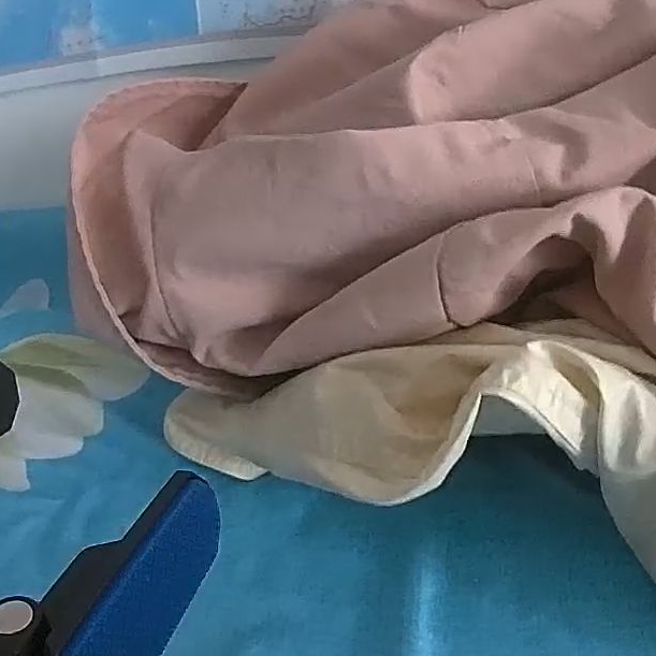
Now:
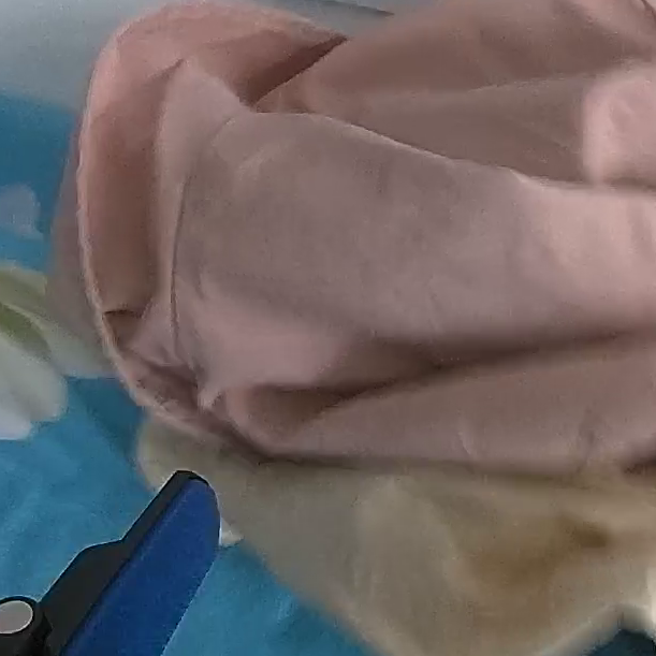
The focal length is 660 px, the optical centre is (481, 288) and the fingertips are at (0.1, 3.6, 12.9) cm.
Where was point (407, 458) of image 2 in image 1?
[340, 352]
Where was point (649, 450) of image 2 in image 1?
[495, 290]
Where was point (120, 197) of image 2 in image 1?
[110, 231]
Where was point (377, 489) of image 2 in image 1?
[322, 373]
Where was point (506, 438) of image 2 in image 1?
[395, 309]
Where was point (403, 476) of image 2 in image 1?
[337, 359]
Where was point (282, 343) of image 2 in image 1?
[239, 294]
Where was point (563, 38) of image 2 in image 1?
[401, 32]
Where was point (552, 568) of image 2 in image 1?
[453, 396]
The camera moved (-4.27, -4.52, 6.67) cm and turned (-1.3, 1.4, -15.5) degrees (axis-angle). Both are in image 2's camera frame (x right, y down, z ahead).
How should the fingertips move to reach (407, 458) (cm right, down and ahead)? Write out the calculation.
Same point in image 1: (340, 352)
Lens distortion: small
Corrected for the turn = (340, 352) rotated by (1.3, -1.4, 15.5) degrees = (313, 295)
Disparity in y = 295 - 458 = -163 px
Pixels from centre = 295 - 288 = 7 px
Depth = (focal length × move down - pixels from centre × move ahead) / disparity = (660 × (-4.52) - 7 × 6.67) / (-163) = (-2983.2 - 46.69) / (-163) = -3029.89 / (-163) = 18.6 cm
Right of the camera = (x - centre x) × depth / focal length = (407 - 481) × 18.6 / 660 = -2.1 cm
Down from the camera = (y - centre y) × depth / focal length = (458 - 288) × 18.6 / 660 = 4.8 cm
From the fingertips = (right, down, depth) - fingertips = (-2.1, 4.8, 18.6) - (0.1, 3.6, 12.9) = (-2.2, 1.2, 5.7) cm
If I closed now, would that point be between the fingertips? no
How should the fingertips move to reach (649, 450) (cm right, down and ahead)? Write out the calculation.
Same point in image 1: (495, 290)
Lens distortion: small
Corrected for the turn = (495, 290) rotated by (1.3, -1.4, 15.5) degrees = (480, 277)
Disparity in y = 277 - 450 = -173 px
Pixels from centre = 277 - 288 = -11 px
Depth = (focal length × move down - pixels from centre × move ahead) / disparity = (660 × (-4.52) - (-11) × 6.67) / (-173) = (-2983.2 - (-73.37)) / (-173) = -2909.83 / (-173) = 16.8 cm
Right of the camera ≈ 4.5 cm
Down from the camera ≈ 4.3 cm
From the fingertips = (right, down, depth) - fingertips = (4.5, 4.3, 16.8) - (0.1, 3.6, 12.9) = (4.4, 0.7, 3.9) cm
If I closed now, would that point be between the fingertips? no
